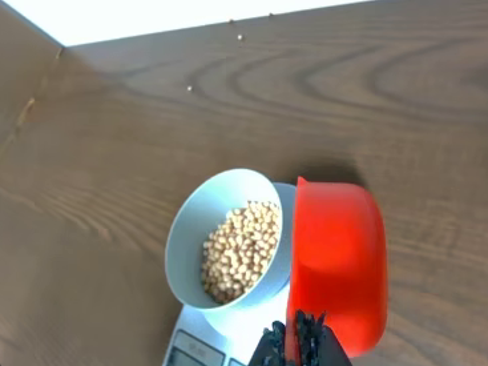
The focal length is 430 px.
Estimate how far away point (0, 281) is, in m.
0.689
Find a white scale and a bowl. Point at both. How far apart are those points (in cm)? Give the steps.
White scale: at (214, 341), depth ≈ 38.6 cm
Bowl: at (238, 186), depth ≈ 37.0 cm
Offset across the image ≈ 13.9 cm
Depth offset = 38.6 − 37.0 = 1.6 cm
Distance = √(offset across the image² + depth offset²) = √(13.9² + 1.6²) = 14.0 cm
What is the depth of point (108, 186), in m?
0.624
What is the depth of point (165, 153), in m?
0.576
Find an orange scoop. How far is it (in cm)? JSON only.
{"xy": [338, 277], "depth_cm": 11.7}
